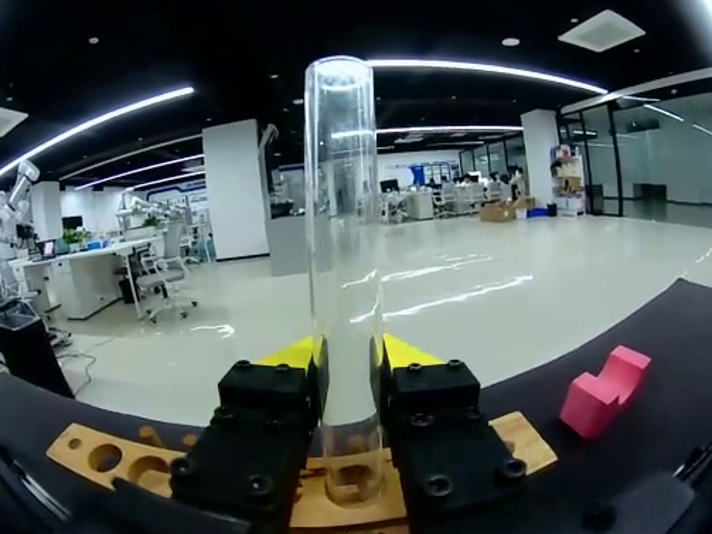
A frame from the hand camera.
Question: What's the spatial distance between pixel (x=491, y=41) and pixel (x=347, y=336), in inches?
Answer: 153.0

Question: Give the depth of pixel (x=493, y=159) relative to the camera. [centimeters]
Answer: 523.6

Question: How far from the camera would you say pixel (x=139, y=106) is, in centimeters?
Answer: 286.1

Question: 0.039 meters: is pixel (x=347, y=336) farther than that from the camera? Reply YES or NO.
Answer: YES

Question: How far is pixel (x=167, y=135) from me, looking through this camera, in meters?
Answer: 4.112

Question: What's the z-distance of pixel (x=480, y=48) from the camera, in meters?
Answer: 2.683

